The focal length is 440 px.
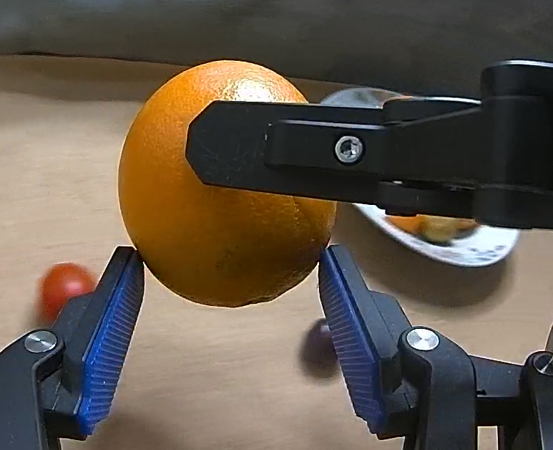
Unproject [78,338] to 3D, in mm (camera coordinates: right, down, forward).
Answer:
(-37, 23, 78)

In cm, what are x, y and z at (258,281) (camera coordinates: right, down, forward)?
(-0.4, 1.4, 11.1)

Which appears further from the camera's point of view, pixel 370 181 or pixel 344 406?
pixel 344 406

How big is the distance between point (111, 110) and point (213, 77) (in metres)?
0.191

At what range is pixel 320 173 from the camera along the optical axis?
0.265 feet

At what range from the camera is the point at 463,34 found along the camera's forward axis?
14.16 inches

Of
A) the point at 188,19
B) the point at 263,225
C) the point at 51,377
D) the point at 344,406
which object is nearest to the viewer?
the point at 51,377

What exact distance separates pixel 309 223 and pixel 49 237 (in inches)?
6.28

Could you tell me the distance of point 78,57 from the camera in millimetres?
271

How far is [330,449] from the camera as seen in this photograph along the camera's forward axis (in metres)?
0.191

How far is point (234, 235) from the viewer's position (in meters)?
0.103

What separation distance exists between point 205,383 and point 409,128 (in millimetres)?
165

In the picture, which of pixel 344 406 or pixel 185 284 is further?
pixel 344 406

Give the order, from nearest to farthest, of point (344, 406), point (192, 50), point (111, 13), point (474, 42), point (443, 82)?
1. point (344, 406)
2. point (111, 13)
3. point (192, 50)
4. point (474, 42)
5. point (443, 82)

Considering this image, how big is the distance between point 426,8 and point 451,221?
0.180 metres

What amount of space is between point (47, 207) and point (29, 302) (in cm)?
5.8

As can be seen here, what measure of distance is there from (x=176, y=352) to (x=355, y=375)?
0.132m

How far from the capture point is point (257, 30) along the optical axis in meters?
0.287

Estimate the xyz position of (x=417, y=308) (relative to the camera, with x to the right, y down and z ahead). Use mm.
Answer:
(88, 54, 262)

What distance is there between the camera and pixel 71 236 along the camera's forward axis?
0.213 m

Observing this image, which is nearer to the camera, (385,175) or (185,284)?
(385,175)

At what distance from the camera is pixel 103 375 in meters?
0.078

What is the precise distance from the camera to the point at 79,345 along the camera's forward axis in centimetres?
7.6
